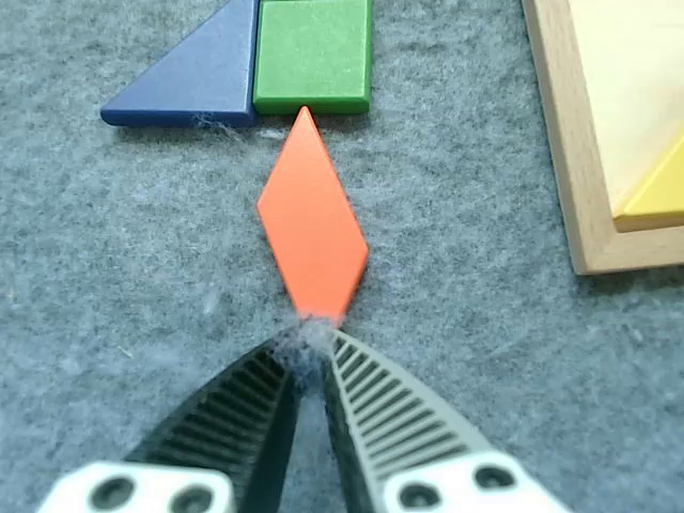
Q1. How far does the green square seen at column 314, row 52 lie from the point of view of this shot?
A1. Roughly 14.2 cm from the viewpoint.

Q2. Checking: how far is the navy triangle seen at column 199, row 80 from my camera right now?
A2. Estimated at 14.4 cm.

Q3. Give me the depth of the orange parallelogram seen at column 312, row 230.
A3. 13.3 cm, roughly.

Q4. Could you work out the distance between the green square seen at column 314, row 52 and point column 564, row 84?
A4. About 7.3 cm, straight-line.

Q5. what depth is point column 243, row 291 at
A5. Roughly 14.0 cm from the viewpoint.

